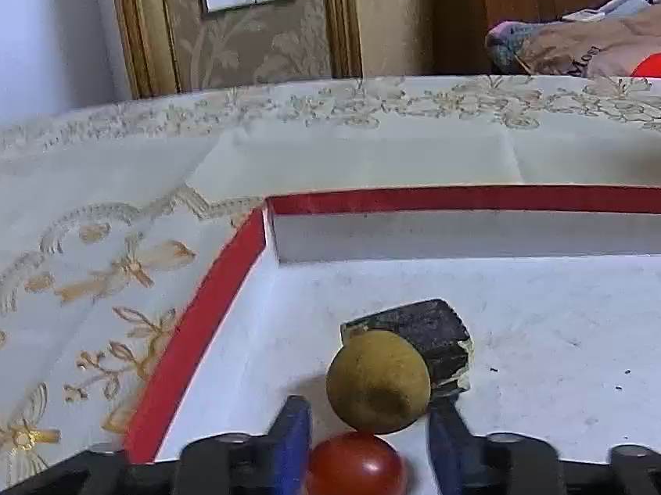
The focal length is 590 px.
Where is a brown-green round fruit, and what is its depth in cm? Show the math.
Position in the image: (378, 380)
Edges: (355, 429), (404, 339)
Span in the image = √((404 − 355)² + (429 − 339)²) = 102 px
Physical span ≈ 2.7 cm
Depth = focal length × physical span / span in the image = 590 × 2.7 / 102 = 15.6 cm
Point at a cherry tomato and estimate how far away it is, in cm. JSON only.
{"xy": [354, 475], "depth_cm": 15.1}
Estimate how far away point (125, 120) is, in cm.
52.1
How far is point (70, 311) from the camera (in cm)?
26.4
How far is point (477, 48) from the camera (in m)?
1.09
